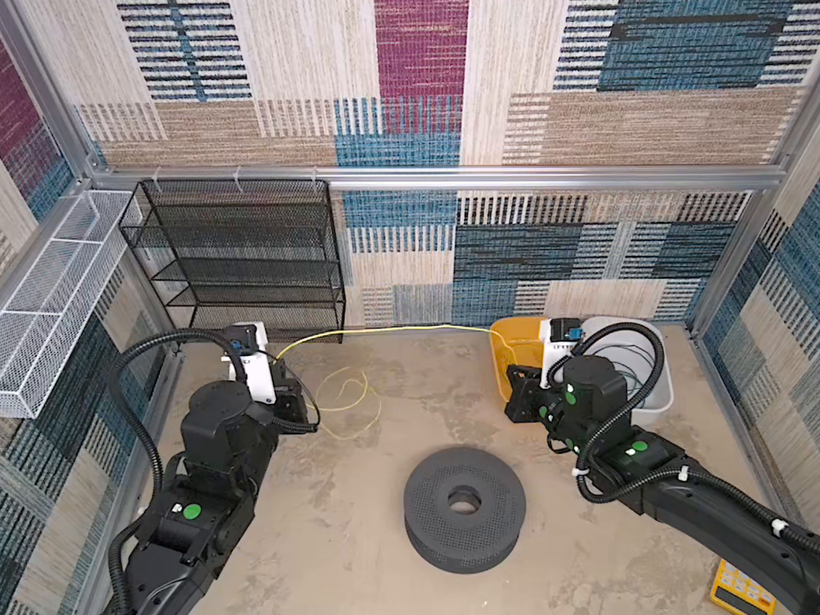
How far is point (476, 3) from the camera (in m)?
0.784
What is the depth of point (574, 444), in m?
0.657
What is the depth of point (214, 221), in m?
1.052
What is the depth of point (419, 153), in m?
0.961
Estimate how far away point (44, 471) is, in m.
0.832
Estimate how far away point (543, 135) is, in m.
0.944
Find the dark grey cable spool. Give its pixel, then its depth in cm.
(445, 540), 85.1 cm
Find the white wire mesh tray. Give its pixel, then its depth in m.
(13, 369), 0.716 m
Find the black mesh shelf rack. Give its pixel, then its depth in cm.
(229, 261), 112.3 cm
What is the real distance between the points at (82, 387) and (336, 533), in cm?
49.9
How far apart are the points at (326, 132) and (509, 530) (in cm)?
72.7
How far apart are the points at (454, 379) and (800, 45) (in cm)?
78.5
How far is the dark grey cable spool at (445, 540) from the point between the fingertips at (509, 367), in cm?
28.6
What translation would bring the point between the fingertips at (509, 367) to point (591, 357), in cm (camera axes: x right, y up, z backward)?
6.3, 0.6, 18.3
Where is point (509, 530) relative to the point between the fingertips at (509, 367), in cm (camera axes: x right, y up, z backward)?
1.1, -26.1, -6.2
